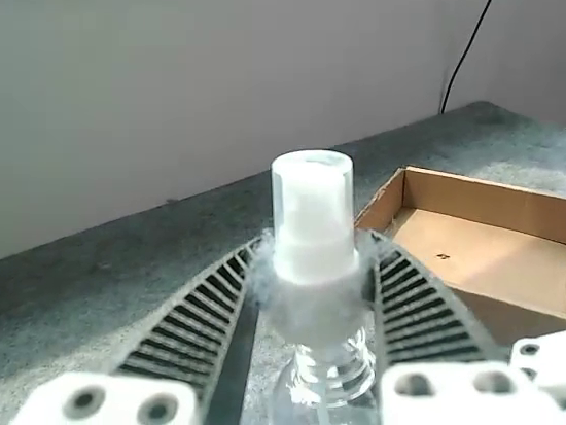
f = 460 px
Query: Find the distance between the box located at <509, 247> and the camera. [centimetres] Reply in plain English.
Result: Along the camera's viewing axis, the box located at <509, 247> is 39.1 cm out.
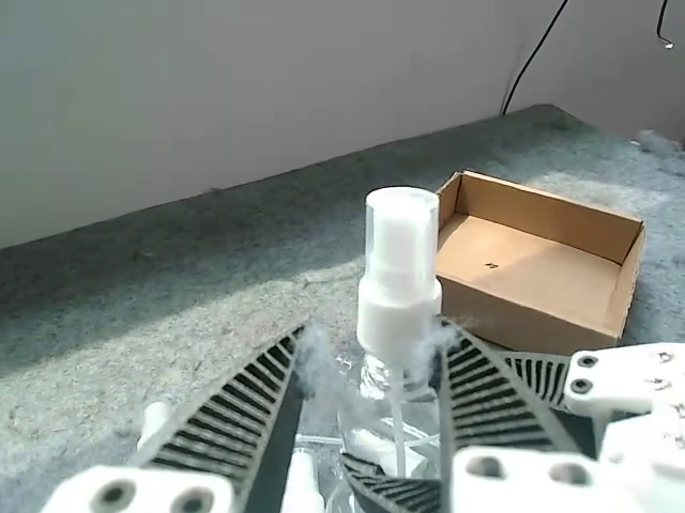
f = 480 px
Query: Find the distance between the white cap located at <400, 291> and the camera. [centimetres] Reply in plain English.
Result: Along the camera's viewing axis, the white cap located at <400, 291> is 11.9 cm out.
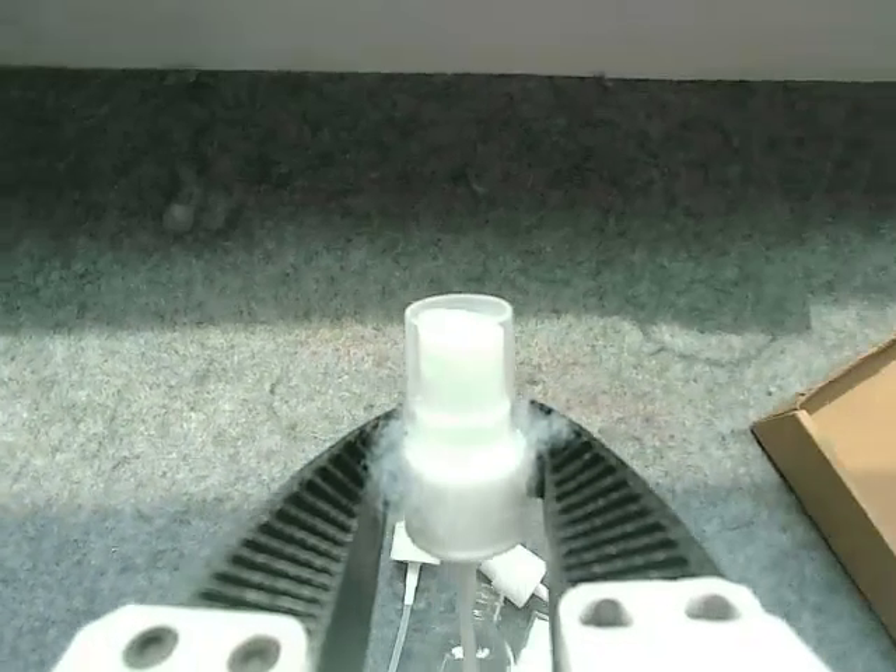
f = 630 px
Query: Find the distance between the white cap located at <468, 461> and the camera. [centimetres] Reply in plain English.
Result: Along the camera's viewing axis, the white cap located at <468, 461> is 10.3 cm out.
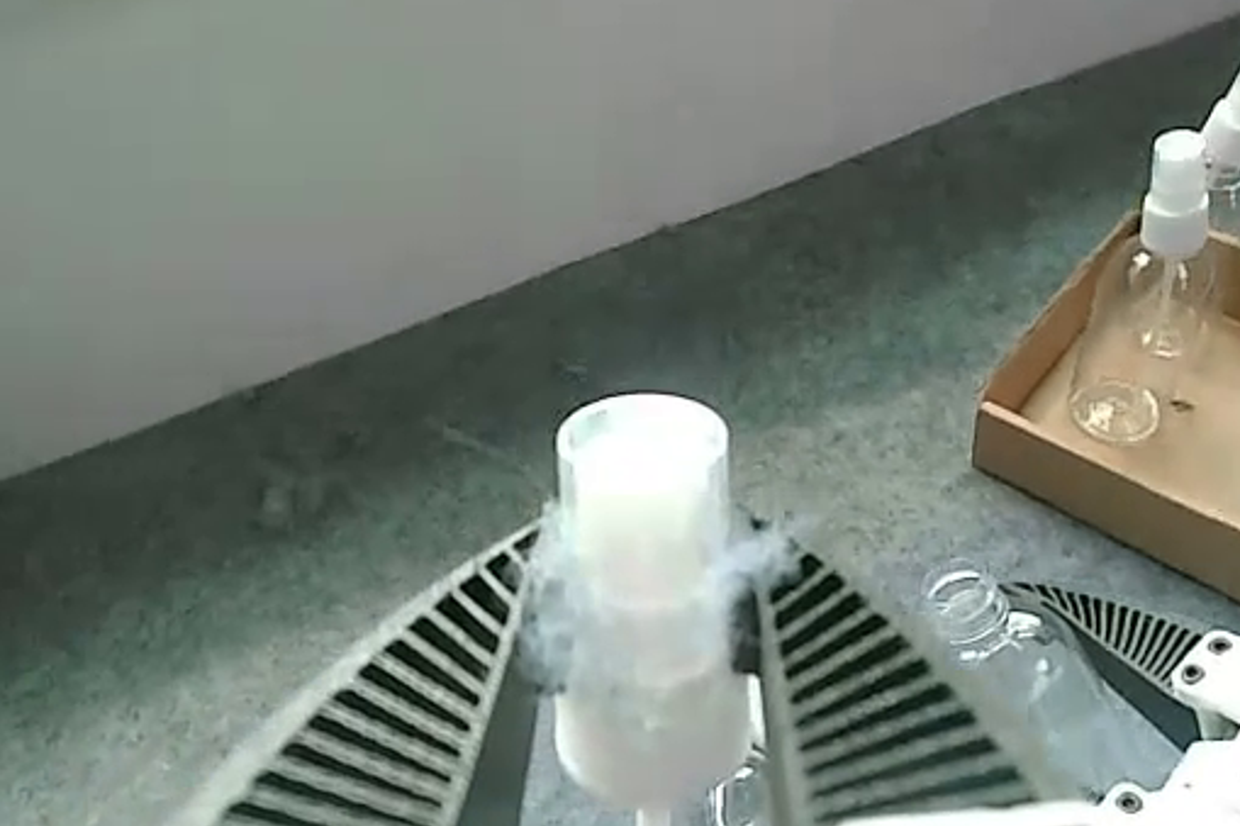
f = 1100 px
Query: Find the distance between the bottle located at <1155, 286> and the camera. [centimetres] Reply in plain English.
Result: Along the camera's viewing axis, the bottle located at <1155, 286> is 43.4 cm out.
